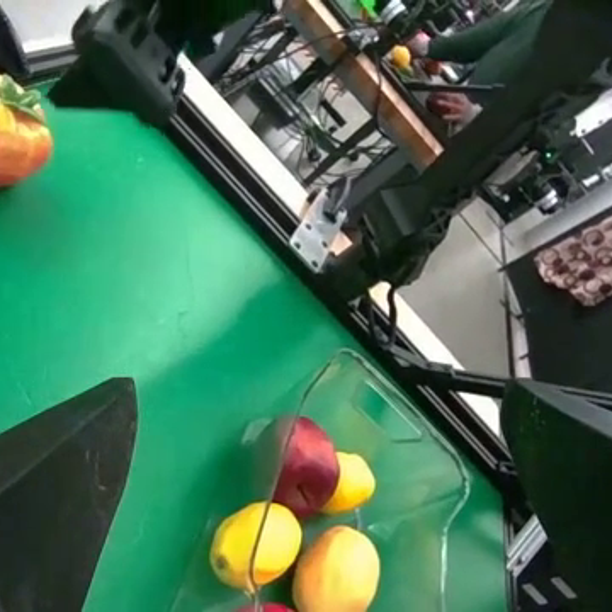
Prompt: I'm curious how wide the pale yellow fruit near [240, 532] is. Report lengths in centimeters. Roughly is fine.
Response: Something like 6 centimeters.

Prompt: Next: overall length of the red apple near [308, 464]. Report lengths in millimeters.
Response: I make the red apple near [308, 464] about 72 millimeters.

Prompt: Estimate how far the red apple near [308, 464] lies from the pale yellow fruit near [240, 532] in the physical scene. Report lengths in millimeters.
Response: Around 70 millimeters.

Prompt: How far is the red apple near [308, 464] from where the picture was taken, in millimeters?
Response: Estimated at 400 millimeters.

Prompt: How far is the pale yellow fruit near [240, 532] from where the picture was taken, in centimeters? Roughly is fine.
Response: Somewhere near 36 centimeters.

